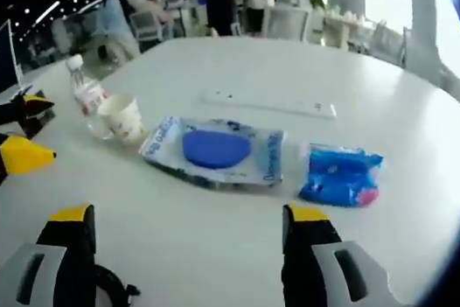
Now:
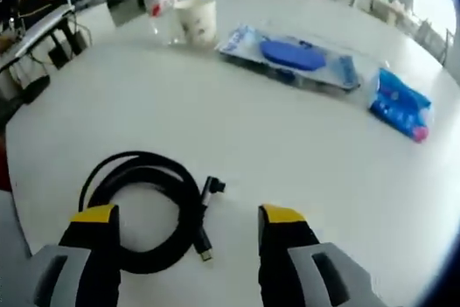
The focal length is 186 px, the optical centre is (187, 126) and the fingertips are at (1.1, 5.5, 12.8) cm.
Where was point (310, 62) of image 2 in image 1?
[231, 156]
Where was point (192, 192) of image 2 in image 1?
[120, 292]
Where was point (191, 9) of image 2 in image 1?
[112, 115]
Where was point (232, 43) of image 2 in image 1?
[155, 143]
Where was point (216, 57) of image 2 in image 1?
[140, 158]
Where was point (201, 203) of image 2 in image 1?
[127, 301]
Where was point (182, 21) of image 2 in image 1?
[107, 125]
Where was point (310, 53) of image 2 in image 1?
[236, 140]
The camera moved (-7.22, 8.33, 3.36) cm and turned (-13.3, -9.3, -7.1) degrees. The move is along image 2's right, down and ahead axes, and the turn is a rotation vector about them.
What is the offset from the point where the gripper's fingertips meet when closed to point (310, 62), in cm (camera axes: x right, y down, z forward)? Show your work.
Match in image 1: (231, 156)
Lens distortion: too large to triangulate
Depth ≈ 20.6 cm
Right of the camera ≈ 17.0 cm
Down from the camera ≈ -8.9 cm
Offset = (right, down, depth) - fingertips = (17.0, -8.9, 20.6) - (1.1, 5.5, 12.8) = (15.9, -14.4, 7.8) cm
Would the fingertips close on that exact spot? no
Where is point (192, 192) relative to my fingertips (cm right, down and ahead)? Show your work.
Match in image 1: (120, 292)
Lens distortion: too large to triangulate
Depth ≈ 13.4 cm
Right of the camera ≈ 0.4 cm
Down from the camera ≈ 5.0 cm
Offset = (right, down, depth) - fingertips = (0.4, 5.0, 13.4) - (1.1, 5.5, 12.8) = (-0.7, -0.5, 0.6) cm
Would the fingertips close on that exact spot? maybe
